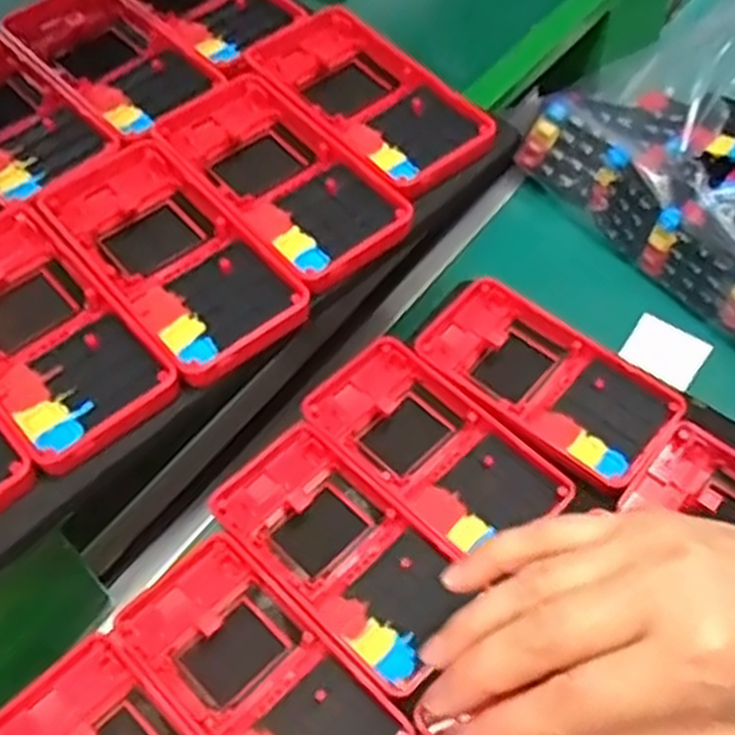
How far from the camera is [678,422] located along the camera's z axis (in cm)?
40.9

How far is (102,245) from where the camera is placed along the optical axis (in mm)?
397

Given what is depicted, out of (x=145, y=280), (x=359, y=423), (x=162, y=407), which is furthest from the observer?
(x=359, y=423)

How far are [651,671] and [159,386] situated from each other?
200 mm

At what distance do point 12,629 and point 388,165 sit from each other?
0.840 feet

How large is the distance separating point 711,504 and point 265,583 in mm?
193

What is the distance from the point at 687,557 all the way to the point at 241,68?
1.033 ft

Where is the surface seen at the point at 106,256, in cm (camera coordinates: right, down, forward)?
(-11.3, -4.8, 39.4)

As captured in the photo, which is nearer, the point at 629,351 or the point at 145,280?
the point at 145,280

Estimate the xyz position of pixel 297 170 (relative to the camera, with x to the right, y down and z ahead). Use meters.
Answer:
(-0.033, -0.092, 0.427)

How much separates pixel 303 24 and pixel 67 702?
34.0 cm

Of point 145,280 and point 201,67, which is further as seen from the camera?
point 201,67

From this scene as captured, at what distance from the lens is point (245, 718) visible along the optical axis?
13.82 inches

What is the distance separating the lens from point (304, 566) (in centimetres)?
39.5

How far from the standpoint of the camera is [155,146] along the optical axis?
416 mm

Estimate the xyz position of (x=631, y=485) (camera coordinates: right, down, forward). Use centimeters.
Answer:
(11.8, 5.3, 40.1)

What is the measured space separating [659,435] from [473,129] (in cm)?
16.6

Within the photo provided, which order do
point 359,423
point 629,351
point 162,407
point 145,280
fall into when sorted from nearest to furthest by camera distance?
point 162,407, point 145,280, point 359,423, point 629,351

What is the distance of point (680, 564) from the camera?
26.3cm

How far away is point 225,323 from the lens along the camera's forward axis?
0.364 metres

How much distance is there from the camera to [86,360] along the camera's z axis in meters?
0.359

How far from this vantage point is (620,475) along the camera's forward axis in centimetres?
40.4
